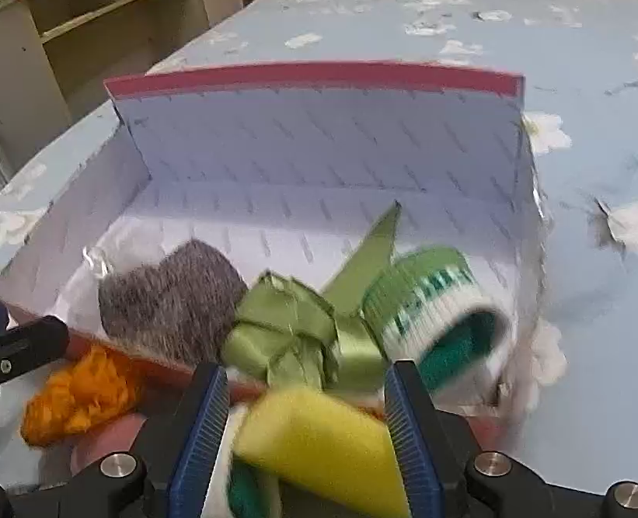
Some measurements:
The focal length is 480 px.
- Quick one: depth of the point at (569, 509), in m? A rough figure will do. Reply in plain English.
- Somewhere near 0.07 m.
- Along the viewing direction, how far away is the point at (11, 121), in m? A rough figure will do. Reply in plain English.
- The camera is 1.28 m from the point at (11, 121).
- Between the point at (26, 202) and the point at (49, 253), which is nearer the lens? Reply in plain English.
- The point at (49, 253) is nearer the lens.
